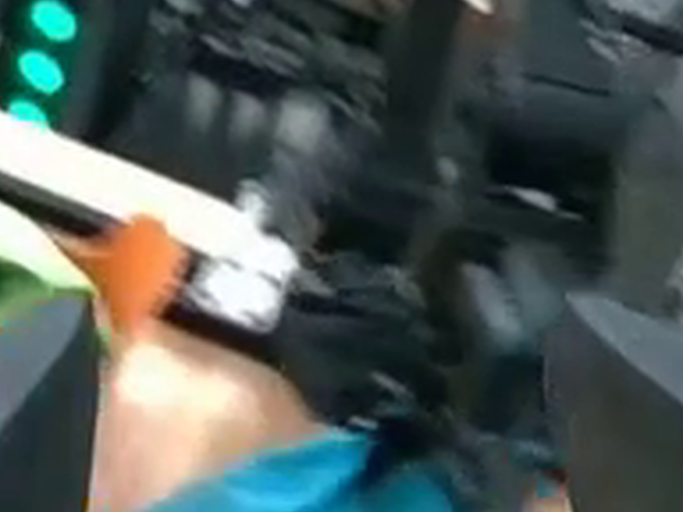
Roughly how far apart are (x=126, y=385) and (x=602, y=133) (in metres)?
0.343

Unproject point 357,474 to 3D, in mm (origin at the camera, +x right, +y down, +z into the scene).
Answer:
(6, 114, 622)

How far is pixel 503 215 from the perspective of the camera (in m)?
0.545

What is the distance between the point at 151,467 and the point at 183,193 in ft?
1.042

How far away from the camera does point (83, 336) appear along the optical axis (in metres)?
0.094

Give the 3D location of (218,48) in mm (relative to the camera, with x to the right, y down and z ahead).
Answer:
(-290, -487, 2651)

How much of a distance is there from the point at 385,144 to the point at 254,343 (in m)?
0.174

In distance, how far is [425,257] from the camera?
0.581 m

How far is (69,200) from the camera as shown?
33.19 inches

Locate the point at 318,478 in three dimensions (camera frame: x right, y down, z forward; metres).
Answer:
(-0.014, 0.115, 0.619)

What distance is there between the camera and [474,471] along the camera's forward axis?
0.594 metres

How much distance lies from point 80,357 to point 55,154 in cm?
86.8

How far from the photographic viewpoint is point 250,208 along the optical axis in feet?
3.015

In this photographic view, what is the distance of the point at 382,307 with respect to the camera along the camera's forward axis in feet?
2.035

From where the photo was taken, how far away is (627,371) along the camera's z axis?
0.300 feet

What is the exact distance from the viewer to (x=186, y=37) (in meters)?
2.604
